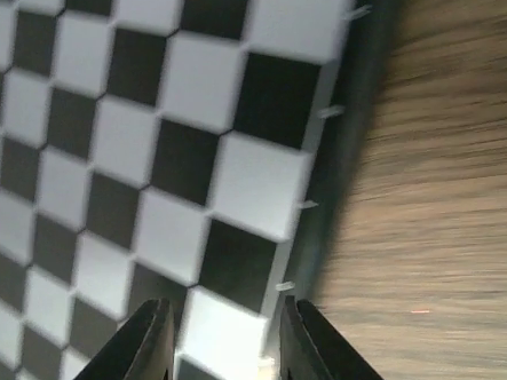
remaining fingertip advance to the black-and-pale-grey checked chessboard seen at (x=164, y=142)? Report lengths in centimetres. About 9.5 cm.
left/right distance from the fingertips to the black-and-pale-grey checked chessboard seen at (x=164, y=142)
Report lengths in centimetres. 2.5 cm to the left to line up with the black-and-pale-grey checked chessboard seen at (x=164, y=142).
